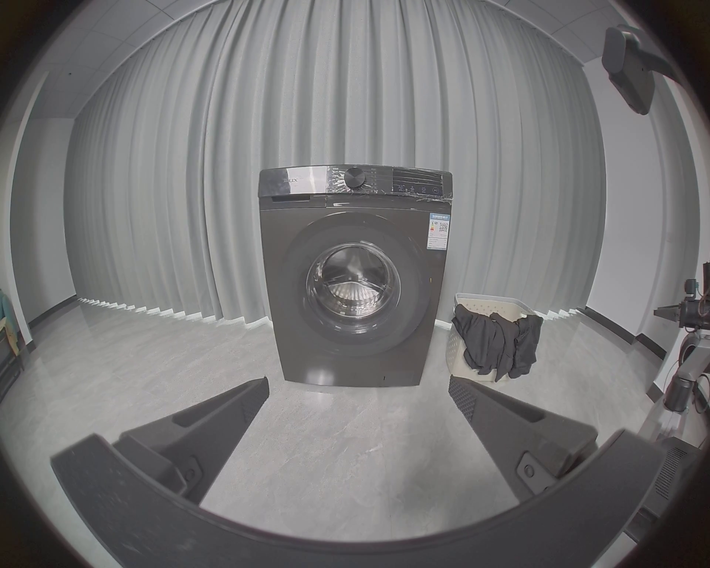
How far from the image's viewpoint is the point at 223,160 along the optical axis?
91.0cm

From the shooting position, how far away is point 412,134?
0.893 m

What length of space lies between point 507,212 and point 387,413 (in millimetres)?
1393

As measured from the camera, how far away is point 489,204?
1008 millimetres

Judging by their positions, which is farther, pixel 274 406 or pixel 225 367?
pixel 225 367

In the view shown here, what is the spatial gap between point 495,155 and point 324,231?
1.216m

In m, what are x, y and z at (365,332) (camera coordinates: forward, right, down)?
(0.647, 0.039, 0.165)

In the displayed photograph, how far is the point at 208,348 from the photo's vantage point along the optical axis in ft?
3.096

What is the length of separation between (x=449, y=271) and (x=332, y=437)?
111.9 cm

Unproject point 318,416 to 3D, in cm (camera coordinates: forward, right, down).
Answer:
(63.9, -13.8, 50.8)

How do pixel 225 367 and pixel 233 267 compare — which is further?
pixel 233 267

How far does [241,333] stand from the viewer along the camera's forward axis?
44.47 inches

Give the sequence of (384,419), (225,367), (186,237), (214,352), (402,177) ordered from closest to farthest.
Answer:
(402,177)
(384,419)
(225,367)
(214,352)
(186,237)

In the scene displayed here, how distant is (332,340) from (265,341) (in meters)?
0.645

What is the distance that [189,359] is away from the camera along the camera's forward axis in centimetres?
83.5

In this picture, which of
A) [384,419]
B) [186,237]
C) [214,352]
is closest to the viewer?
[384,419]

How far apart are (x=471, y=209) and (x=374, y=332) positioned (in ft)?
3.124

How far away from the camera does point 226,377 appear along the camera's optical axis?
773 mm

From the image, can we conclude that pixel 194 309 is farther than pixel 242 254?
Yes

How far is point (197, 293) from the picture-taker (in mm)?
1146

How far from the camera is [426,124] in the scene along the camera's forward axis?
2.882 ft

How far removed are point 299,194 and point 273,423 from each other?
0.799 m

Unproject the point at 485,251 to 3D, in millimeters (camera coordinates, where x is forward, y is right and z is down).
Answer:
(1098, 852, -212)
